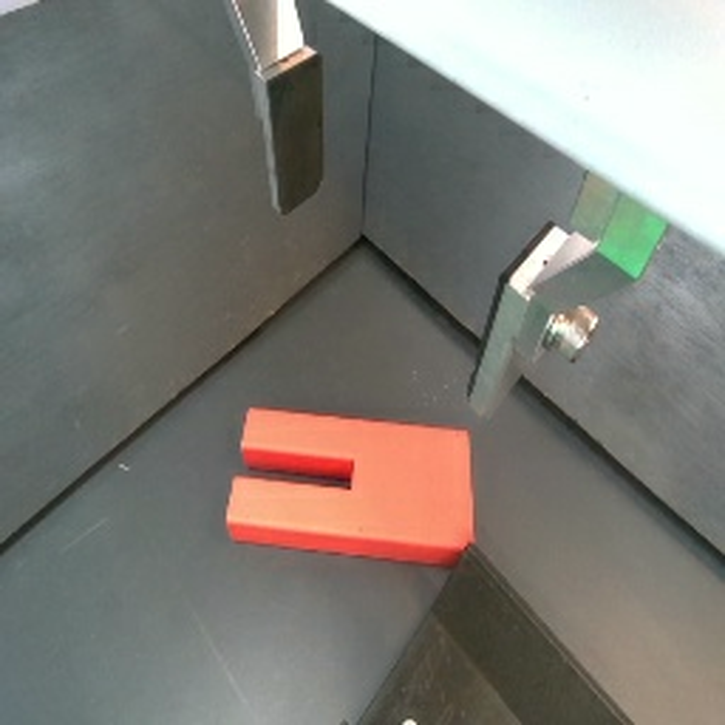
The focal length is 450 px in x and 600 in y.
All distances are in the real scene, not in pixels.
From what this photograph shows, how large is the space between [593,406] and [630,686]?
131mm

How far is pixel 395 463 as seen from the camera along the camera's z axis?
0.940 ft

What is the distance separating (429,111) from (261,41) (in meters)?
0.262

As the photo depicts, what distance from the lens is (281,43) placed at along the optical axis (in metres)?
0.152

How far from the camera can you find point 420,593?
0.895ft

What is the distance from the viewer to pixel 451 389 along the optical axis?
34.3 cm

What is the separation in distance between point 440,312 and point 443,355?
0.034 m

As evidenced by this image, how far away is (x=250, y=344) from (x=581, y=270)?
0.294m

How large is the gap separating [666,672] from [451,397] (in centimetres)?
17.8

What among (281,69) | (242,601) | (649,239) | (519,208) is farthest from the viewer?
(519,208)

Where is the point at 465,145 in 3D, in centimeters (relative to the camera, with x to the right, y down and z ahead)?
(9.1, -13.5, 36.1)

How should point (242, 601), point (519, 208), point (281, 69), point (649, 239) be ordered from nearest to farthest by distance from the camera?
point (649, 239), point (281, 69), point (242, 601), point (519, 208)

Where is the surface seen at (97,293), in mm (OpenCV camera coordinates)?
(-174, -37, 299)

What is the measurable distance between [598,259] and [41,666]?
31.7cm

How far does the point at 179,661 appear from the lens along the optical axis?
10.00 inches

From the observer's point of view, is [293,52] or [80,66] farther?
[80,66]

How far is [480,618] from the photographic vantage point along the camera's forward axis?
0.803 feet

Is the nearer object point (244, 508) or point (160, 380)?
point (244, 508)

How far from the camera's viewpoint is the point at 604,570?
27.9 cm

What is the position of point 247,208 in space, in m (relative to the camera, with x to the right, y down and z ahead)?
(-0.084, -0.093, 0.350)

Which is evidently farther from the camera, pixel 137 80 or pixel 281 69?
pixel 137 80

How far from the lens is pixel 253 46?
14.7 centimetres

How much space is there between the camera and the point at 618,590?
0.273 m
